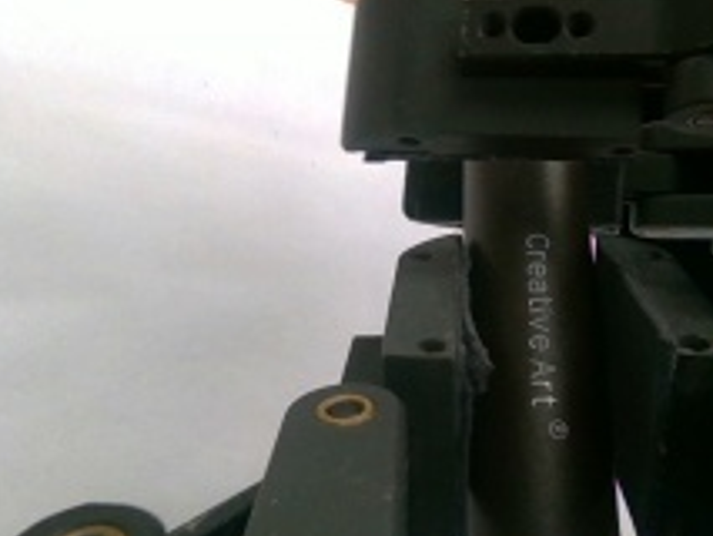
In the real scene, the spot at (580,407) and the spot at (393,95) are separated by 42 mm, point to point.
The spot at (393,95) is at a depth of 79 mm.
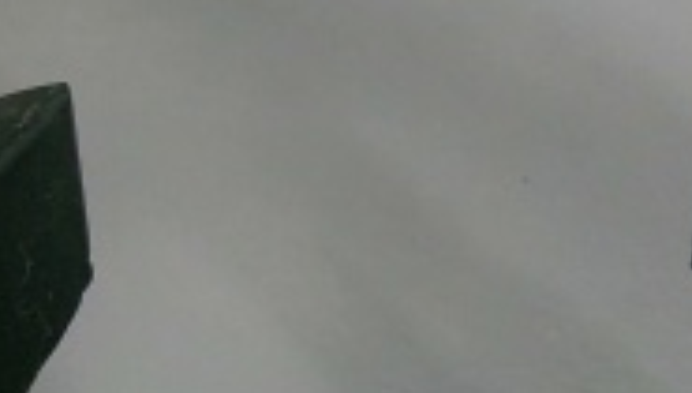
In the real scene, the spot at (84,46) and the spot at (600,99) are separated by 133 mm, point to point.
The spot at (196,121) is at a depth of 199 mm.
